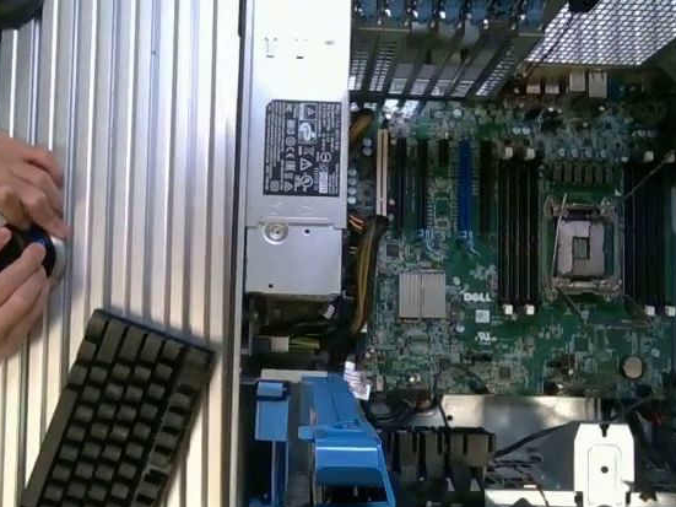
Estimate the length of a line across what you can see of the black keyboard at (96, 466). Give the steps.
Physical size ~ 12.0 cm
Edge pixels: (42, 446), (163, 492)
Size in pixels = sqrt((163 - 42)**2 + (492 - 446)**2) = 129 px
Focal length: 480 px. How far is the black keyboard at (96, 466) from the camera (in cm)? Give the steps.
Distance from the camera = focal length * physical size / size in pixels = 480 * 12.0 / 129 = 44.7 cm
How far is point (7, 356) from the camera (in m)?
0.465
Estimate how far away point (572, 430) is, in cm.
38.8
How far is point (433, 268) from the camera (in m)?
0.466
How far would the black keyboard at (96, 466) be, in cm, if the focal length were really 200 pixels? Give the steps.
Distance from the camera = focal length * physical size / size in pixels = 200 * 12.0 / 129 = 18.6 cm
